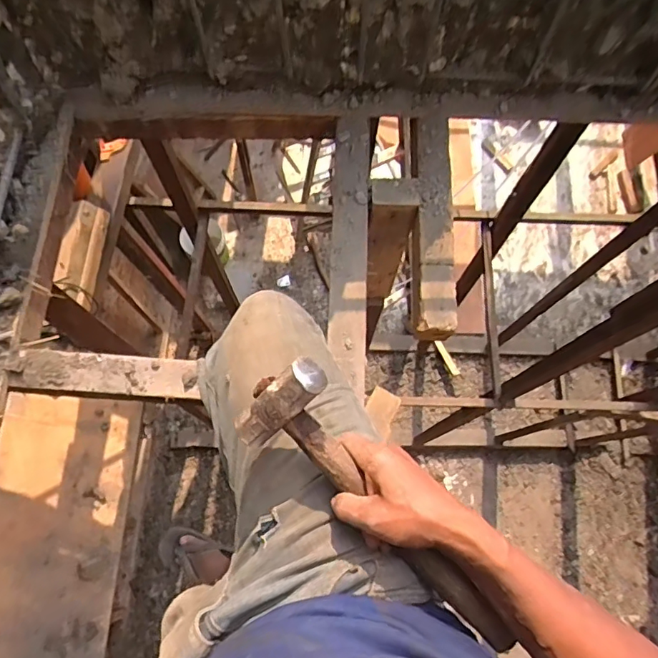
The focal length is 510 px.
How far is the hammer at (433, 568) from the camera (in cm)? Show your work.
Edges: (243, 414), (516, 642)
Physical size across the line of sight ≈ 31.4 cm
Size in pixels = sqrt((516 - 243)^2 + (642 - 414)^2) = 356 px
Distance = focal length * physical size / size in pixels = 510 * 31.4 / 356 = 45.0 cm
